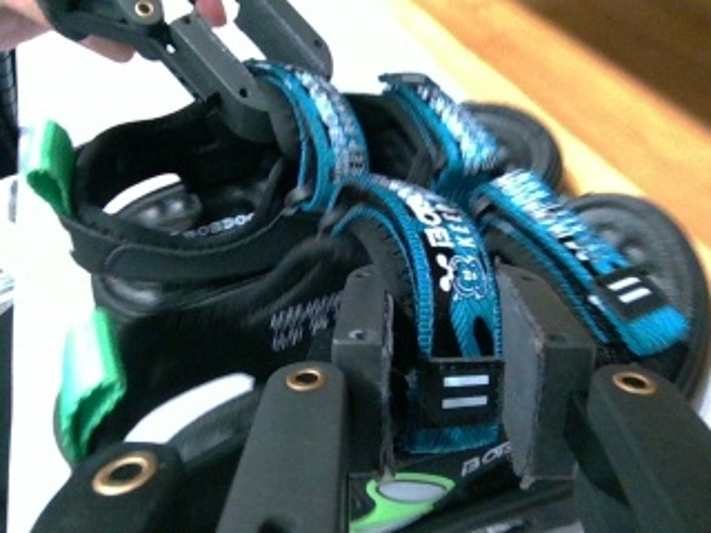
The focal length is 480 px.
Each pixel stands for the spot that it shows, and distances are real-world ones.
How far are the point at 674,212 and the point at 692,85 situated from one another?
0.08 meters

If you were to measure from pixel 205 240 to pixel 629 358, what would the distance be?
10.5cm

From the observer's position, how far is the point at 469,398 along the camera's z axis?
8.0 cm

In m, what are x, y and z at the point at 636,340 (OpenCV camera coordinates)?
(0.054, 0.014, 0.089)

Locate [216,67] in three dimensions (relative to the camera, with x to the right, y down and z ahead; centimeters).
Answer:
(-4.1, -5.9, 14.7)

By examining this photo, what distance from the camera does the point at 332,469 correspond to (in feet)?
0.17

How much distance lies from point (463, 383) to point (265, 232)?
0.08 meters

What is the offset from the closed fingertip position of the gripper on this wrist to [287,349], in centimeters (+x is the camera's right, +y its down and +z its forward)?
(-3.3, 1.3, 0.5)

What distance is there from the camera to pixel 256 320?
11.2 centimetres

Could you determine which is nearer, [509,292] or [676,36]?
[509,292]

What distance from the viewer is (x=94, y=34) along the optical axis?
15.1 cm

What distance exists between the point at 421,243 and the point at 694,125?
194 mm

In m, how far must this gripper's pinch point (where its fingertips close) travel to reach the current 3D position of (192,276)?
0.07

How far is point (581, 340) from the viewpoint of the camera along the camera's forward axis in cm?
6.6

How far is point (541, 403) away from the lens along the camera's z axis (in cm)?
6.6

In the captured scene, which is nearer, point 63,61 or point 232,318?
point 232,318

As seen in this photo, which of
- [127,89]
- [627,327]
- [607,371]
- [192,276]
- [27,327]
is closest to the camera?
[607,371]

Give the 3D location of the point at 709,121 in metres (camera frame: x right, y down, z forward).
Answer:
(0.162, -0.067, 0.207)

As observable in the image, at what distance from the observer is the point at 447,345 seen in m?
0.08

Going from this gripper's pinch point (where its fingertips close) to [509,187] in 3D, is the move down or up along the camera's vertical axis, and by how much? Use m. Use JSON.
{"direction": "up", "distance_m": 0.028}

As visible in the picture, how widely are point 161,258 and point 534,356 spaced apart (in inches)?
3.78

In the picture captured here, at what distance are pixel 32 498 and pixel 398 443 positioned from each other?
17.0 centimetres

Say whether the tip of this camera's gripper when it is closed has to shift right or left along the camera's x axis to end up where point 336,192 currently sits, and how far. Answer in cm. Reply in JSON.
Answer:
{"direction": "left", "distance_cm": 2.3}

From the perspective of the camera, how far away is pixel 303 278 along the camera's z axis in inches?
4.39

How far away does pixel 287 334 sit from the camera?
0.11 m

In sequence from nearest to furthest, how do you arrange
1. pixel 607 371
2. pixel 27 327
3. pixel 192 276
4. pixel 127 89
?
pixel 607 371 < pixel 192 276 < pixel 27 327 < pixel 127 89

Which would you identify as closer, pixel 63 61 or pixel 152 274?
pixel 152 274
